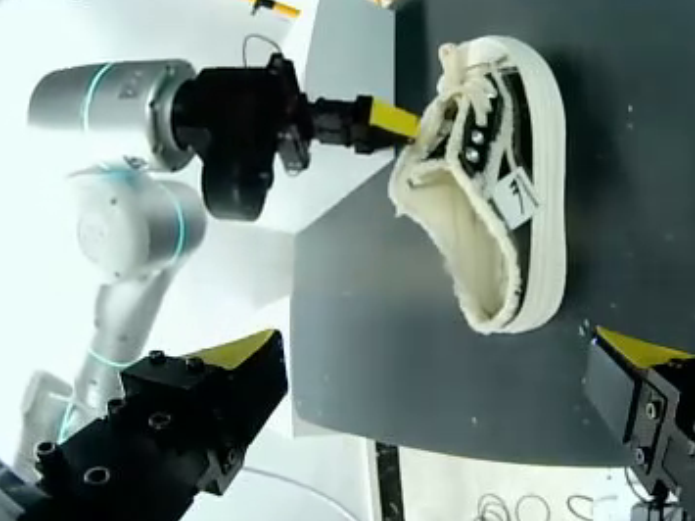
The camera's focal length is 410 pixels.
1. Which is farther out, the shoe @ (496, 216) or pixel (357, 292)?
Pixel (357, 292).
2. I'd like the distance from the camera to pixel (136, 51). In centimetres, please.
I'd estimate 153.0 centimetres.
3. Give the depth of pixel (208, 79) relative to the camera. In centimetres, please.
That's 29.0 centimetres.
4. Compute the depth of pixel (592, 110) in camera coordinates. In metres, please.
Estimated at 0.260 metres.
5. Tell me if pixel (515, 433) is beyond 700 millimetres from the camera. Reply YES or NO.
NO
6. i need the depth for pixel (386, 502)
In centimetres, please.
I'd say 164.6 centimetres.
